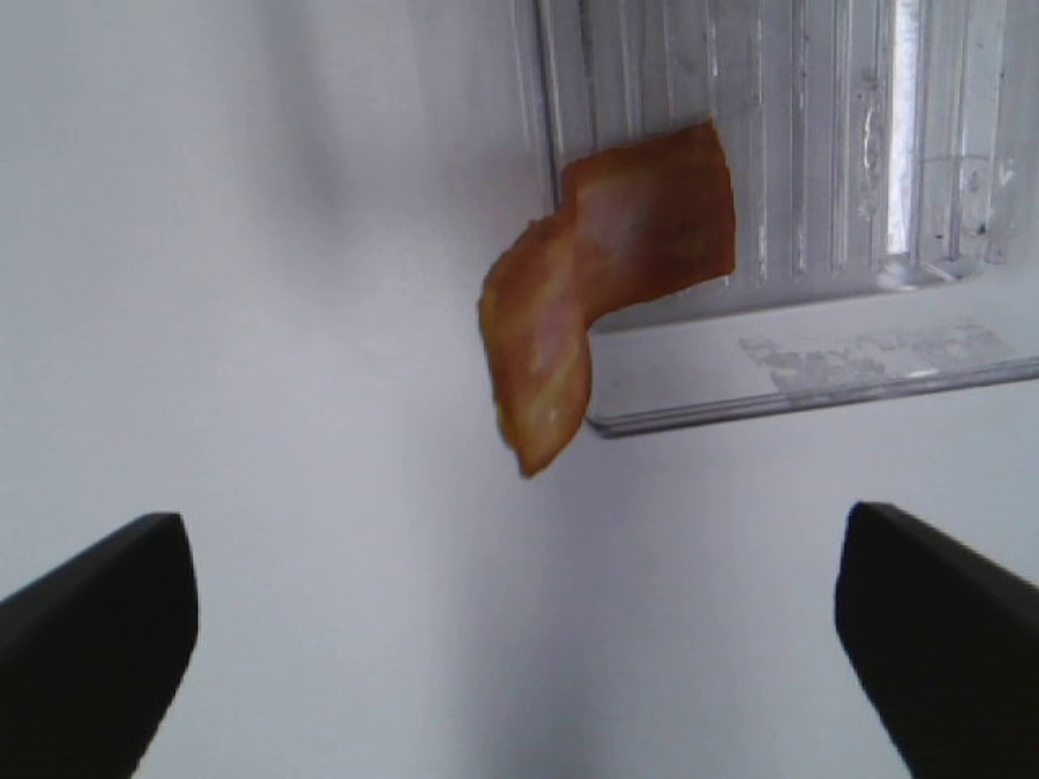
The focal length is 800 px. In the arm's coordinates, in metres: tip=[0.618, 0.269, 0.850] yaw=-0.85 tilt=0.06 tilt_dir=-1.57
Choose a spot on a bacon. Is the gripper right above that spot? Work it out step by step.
Bacon: pixel (609, 276)
Where the gripper would land: (506, 458)
Gap right in the image ≈ 0.032 m
Gap up in the image ≈ 0.011 m
Image right, in the arm's axes = (cos(yaw), sin(yaw)) = (cos(-0.85), sin(-0.85)) = (0.660, -0.751)
Image up, in the arm's axes = (-sin(yaw), cos(yaw)) = (0.751, 0.660)
Move = gap right × image right + gap up × image up = 0.032 × (0.660, -0.751) + 0.011 × (0.751, 0.660) = (0.029, -0.017) m
New position = tip + move = (0.618, 0.269) + (0.029, -0.017) = (0.647, 0.252) m
Distance to move = √(0.029² + (-0.017)²) = 0.034 m
Lined up (within 0.02 m)? 0.034 ≥ 0.02, so no
